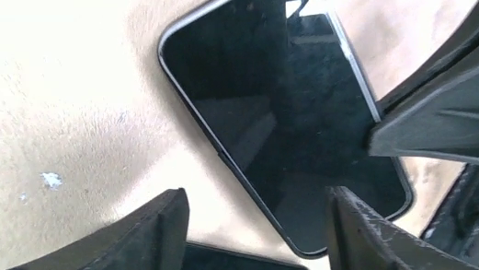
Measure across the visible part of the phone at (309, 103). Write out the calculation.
True size ~ 7.6 cm
Edge pixels: (220, 157), (363, 72)
Size in pixels = sqrt((363 - 220)**2 + (157 - 72)**2) = 166 px
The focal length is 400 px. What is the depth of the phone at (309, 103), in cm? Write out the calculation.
Depth = focal length * true size / size in pixels = 400 * 7.6 / 166 = 18.3 cm
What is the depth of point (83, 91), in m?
0.154
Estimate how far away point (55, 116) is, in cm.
14.8
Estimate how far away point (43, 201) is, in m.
0.147
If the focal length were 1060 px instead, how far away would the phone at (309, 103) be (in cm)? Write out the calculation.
Depth = focal length * true size / size in pixels = 1060 * 7.6 / 166 = 48.5 cm
